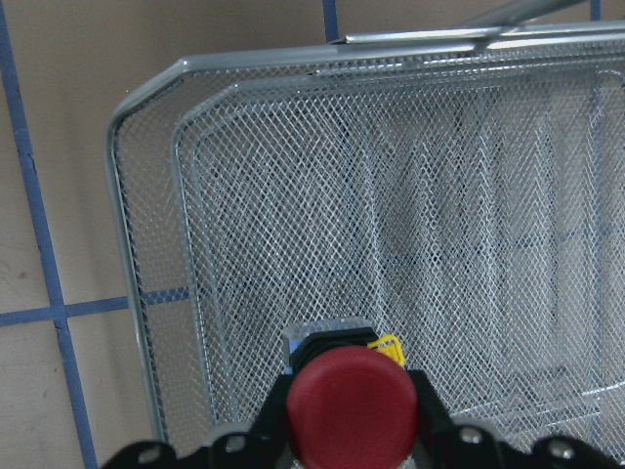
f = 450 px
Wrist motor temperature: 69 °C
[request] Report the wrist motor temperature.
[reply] 69 °C
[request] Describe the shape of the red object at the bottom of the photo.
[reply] The red object looks round.
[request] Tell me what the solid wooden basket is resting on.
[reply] The basket is metal mesh, not wood; it's on a tan surface with blue lines.
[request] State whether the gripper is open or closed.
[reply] Closed around a red object
